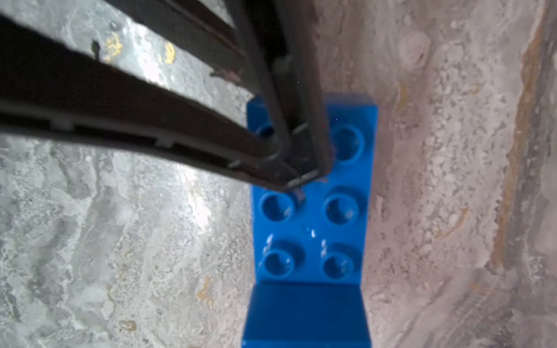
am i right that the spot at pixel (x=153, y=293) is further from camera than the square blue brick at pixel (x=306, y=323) Yes
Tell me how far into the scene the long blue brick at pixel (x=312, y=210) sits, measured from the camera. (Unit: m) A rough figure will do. The long blue brick at pixel (x=312, y=210) sits about 0.08 m away.
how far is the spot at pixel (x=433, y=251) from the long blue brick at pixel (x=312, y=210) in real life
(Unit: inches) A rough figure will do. 3 in or so.
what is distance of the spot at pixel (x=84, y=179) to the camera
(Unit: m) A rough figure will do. Roughly 0.14 m.
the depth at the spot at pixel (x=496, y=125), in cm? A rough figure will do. That's 11 cm.
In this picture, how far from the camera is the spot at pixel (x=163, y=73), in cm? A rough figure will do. Estimated at 12 cm.
